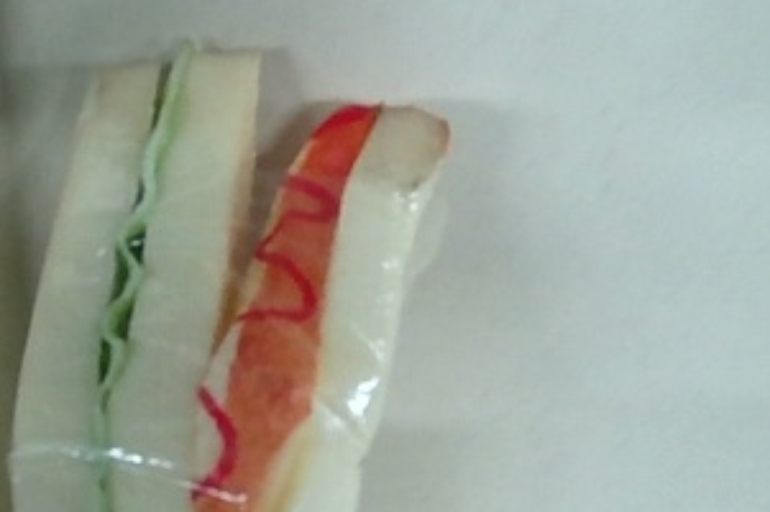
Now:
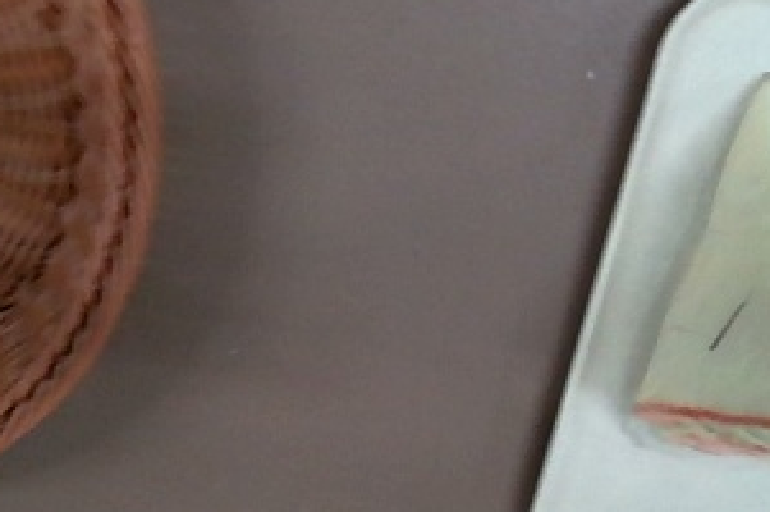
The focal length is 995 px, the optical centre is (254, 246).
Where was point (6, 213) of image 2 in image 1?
out of view
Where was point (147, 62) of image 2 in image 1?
out of view
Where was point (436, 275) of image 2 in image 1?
out of view
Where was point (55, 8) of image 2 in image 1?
out of view
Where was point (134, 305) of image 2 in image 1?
out of view
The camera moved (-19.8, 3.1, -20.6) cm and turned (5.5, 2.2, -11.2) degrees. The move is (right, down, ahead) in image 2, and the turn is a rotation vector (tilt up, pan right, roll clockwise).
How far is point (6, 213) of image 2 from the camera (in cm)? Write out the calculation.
In image 1: out of view, so can't triangulate
Depth ≈ 38.4 cm
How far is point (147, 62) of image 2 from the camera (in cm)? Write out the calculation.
In image 1: out of view, so can't triangulate
Depth ≈ 32.5 cm
